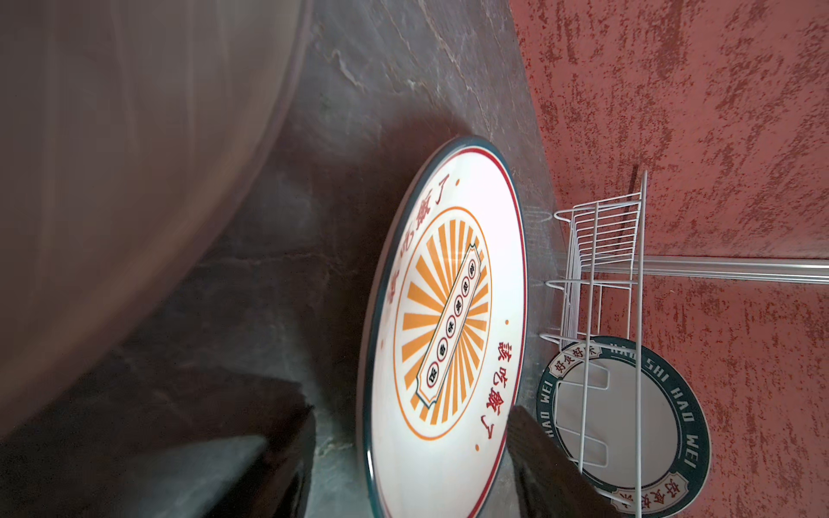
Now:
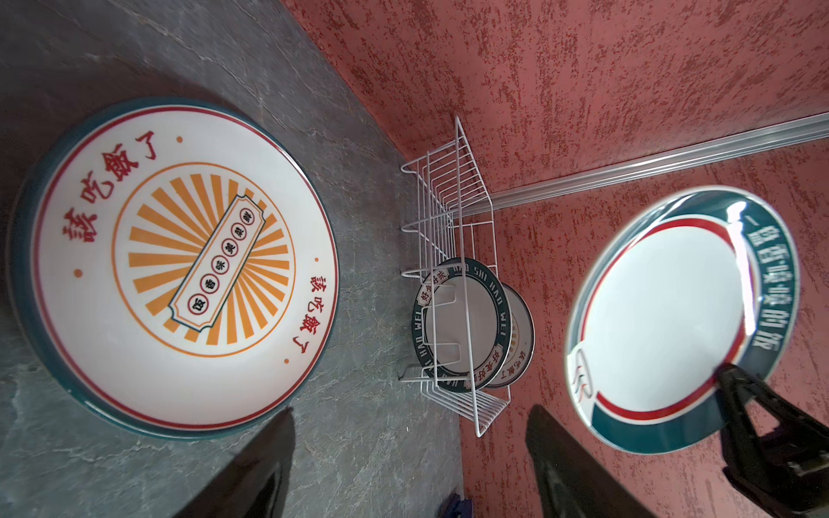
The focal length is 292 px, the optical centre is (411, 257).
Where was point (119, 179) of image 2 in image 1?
[417, 227]
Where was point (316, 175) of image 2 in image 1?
hidden
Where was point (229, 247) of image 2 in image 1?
[458, 306]
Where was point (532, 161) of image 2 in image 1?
[709, 233]
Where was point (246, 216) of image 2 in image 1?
[471, 269]
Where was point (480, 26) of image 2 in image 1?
[741, 77]
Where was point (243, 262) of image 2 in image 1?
[463, 323]
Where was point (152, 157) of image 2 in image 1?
[437, 202]
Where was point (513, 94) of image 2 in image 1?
[735, 158]
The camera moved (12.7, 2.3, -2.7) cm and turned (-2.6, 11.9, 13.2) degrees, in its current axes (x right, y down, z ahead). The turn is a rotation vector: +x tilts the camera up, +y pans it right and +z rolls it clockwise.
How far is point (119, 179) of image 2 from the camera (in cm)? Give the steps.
In image 1: (417, 227)
Lens distortion: small
Without the rotation = (417, 227) rotated by (2.6, -11.9, -13.2) degrees = (347, 219)
Shift in x = 347 - 119 = 228 px
Pixels from centre = 347 - 411 = -64 px
Depth = (focal length * move right - pixels from centre * move ahead) / shift = (292 * 12.7 - (-64) * (-2.7)) / 228 = (3708.4 - 172.8) / 228 = 3535.6 / 228 = 15.5 cm
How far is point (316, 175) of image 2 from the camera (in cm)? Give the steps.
In image 1: hidden, so can't triangulate
Depth ~ 32.0 cm
